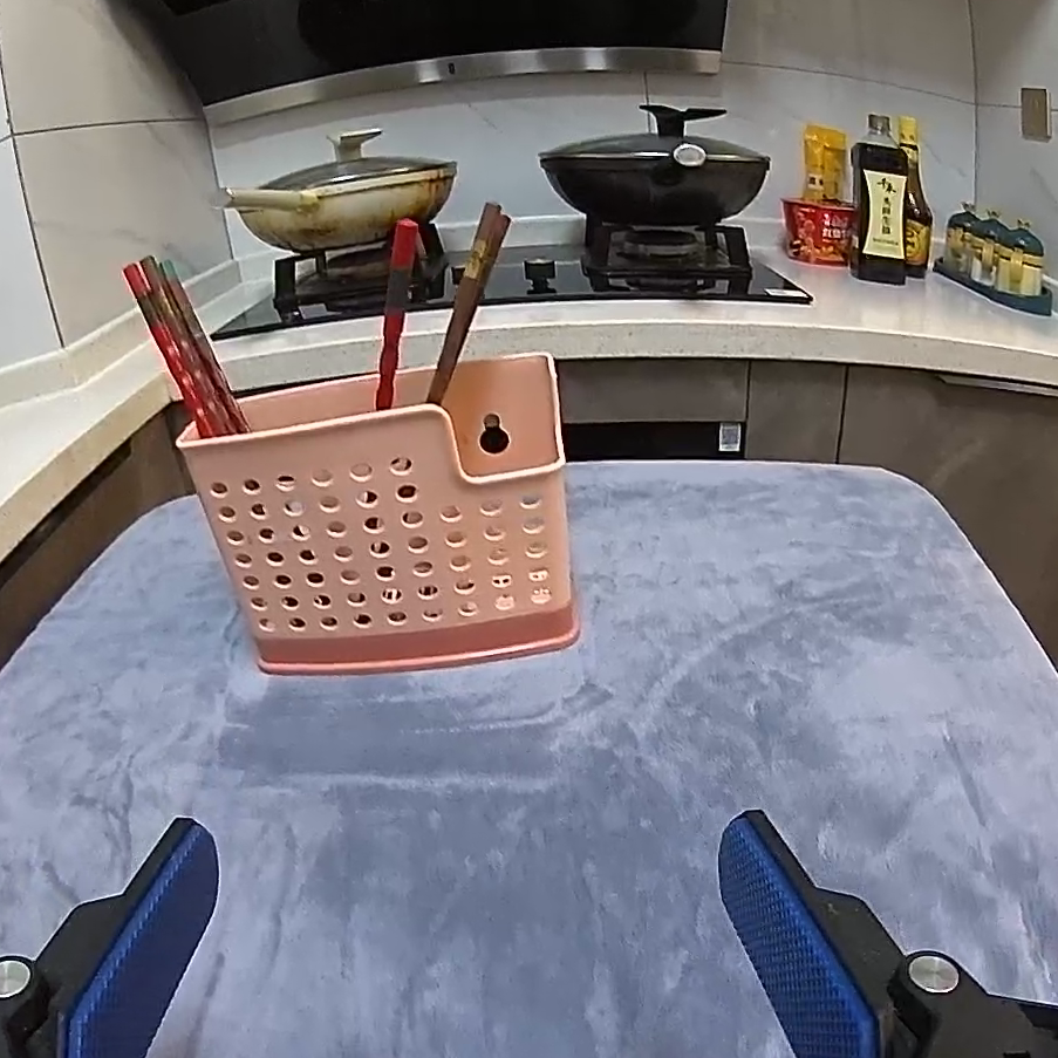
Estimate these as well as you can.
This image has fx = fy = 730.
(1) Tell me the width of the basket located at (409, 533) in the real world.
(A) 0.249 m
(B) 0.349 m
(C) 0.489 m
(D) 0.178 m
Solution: D
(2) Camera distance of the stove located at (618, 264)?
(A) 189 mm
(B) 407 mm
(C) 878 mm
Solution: C
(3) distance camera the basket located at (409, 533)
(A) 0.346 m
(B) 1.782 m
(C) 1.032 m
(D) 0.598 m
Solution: A
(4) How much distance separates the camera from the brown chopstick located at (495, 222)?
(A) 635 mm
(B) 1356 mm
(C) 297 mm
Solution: C
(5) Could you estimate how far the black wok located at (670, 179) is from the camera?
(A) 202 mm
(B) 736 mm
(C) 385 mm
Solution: B
